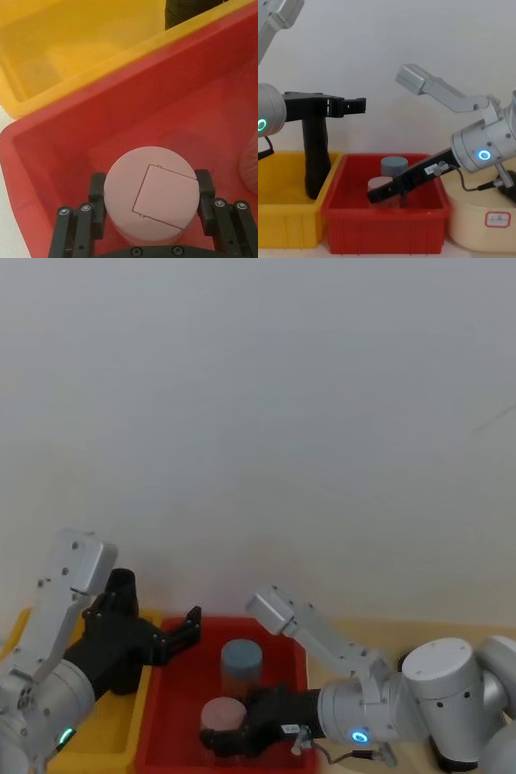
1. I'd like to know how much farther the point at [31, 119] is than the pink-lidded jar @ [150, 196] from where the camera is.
3.3cm
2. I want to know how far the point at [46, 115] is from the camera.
19.3cm
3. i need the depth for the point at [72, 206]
23.4cm
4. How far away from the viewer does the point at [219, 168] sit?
23.6cm
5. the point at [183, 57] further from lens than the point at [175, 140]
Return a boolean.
False
